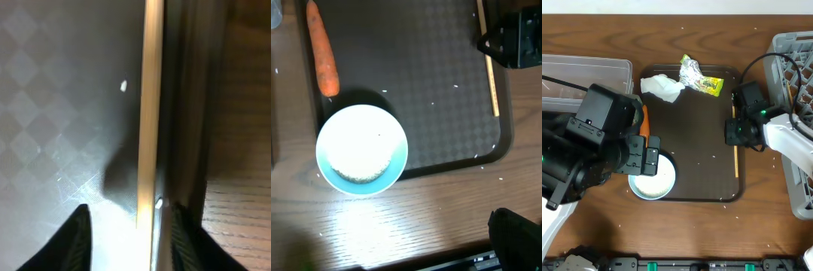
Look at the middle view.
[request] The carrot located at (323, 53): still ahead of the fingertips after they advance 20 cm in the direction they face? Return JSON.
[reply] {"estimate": true}
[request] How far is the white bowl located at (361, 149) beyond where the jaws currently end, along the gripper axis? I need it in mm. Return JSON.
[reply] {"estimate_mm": 240}
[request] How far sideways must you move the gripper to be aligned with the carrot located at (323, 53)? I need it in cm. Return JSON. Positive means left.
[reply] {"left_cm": 6.9}
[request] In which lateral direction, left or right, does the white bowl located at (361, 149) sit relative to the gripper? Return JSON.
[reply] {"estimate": "left"}
